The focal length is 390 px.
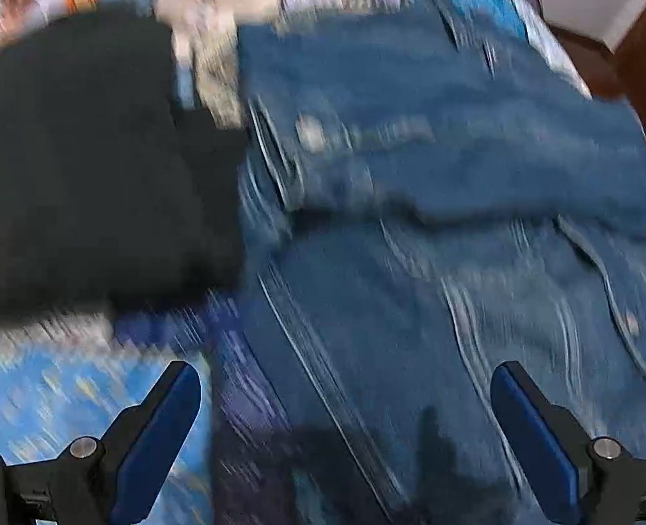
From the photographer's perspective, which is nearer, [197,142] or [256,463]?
[256,463]

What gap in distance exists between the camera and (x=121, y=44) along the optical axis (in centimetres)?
23.3

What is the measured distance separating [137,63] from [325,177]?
0.555 feet

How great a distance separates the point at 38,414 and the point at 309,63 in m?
0.307

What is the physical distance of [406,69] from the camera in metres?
0.288

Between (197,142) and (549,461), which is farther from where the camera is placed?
(197,142)

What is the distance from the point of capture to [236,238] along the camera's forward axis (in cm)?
21.0

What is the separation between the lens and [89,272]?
187 mm

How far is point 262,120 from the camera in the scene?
0.739 feet

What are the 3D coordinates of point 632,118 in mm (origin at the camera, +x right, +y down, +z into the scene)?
(392, -185, 360)

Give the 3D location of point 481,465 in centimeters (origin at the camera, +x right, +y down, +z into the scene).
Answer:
(6.9, 8.9, 14.6)

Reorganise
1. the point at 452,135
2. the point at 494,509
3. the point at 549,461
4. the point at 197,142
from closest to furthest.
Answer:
the point at 549,461
the point at 494,509
the point at 197,142
the point at 452,135

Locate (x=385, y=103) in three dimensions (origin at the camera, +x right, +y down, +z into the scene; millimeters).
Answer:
(45, -119, 273)

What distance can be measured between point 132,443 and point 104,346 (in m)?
0.175

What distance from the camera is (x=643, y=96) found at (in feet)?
4.519

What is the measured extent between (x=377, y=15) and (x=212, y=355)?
327 millimetres

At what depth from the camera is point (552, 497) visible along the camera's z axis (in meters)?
0.062

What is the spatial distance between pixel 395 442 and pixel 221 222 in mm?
144

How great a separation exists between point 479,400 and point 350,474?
0.070m

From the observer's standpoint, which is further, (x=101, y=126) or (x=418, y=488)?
(x=101, y=126)

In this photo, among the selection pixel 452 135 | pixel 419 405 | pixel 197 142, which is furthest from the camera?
pixel 452 135

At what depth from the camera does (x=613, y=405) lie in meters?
0.166

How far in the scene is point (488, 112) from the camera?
0.286 m
